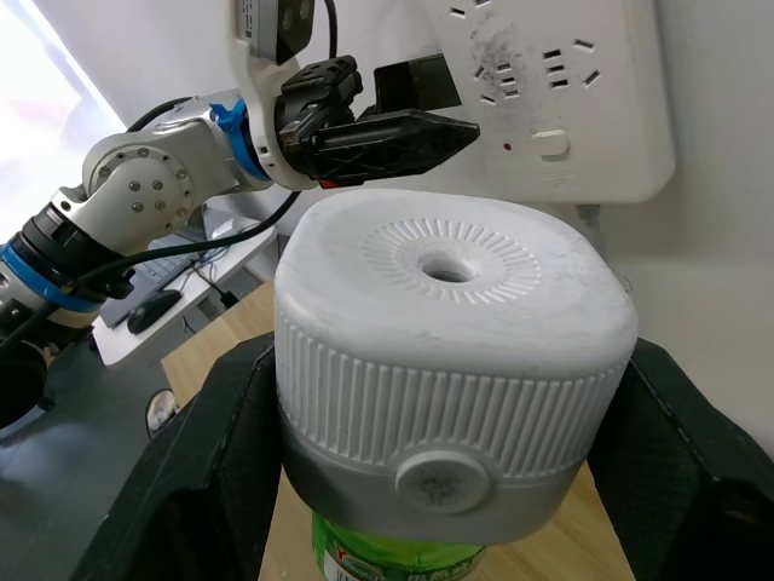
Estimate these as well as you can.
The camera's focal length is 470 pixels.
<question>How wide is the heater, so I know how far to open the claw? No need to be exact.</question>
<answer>5 centimeters</answer>
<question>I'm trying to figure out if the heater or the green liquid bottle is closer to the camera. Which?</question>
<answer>the heater</answer>
